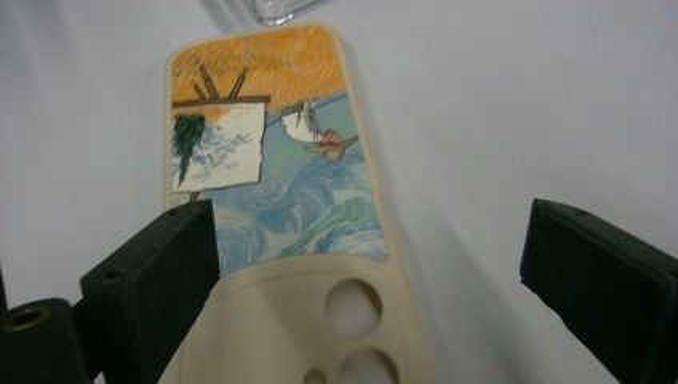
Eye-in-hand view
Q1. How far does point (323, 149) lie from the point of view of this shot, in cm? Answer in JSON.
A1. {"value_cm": 13.8}

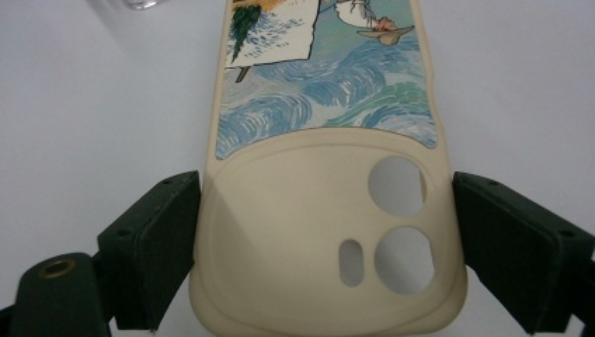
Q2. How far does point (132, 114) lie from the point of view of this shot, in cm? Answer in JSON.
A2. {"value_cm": 16.2}

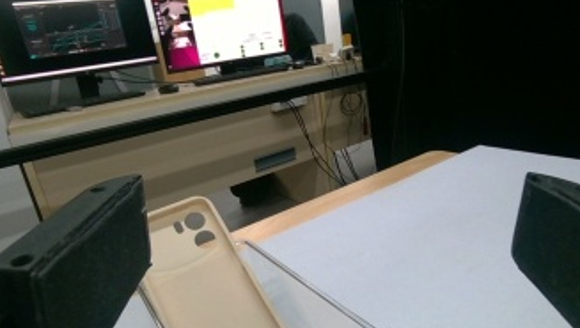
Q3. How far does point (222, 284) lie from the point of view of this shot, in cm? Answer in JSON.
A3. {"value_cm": 31.3}

